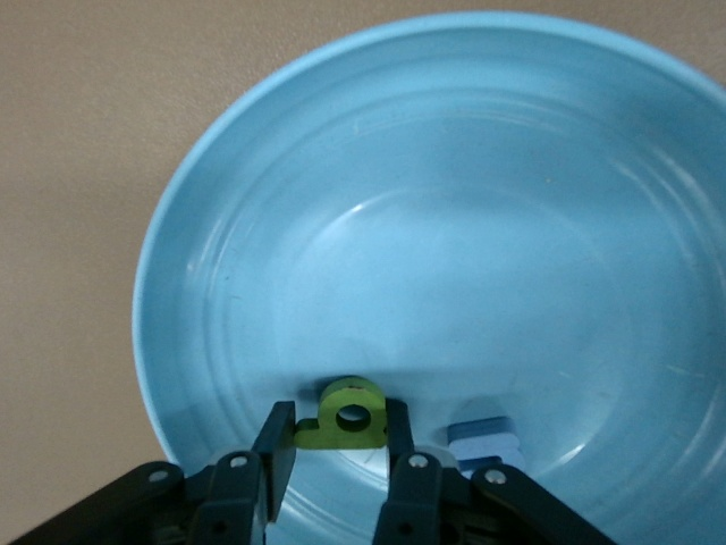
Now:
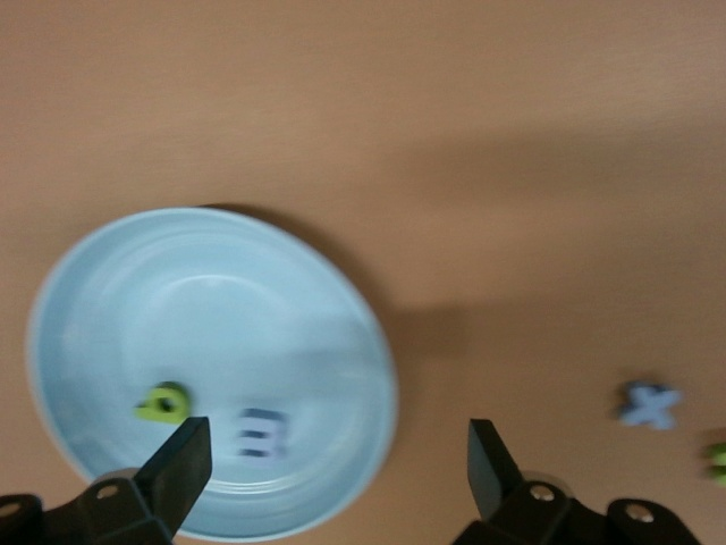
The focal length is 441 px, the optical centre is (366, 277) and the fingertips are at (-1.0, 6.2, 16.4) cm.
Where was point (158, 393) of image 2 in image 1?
[337, 398]
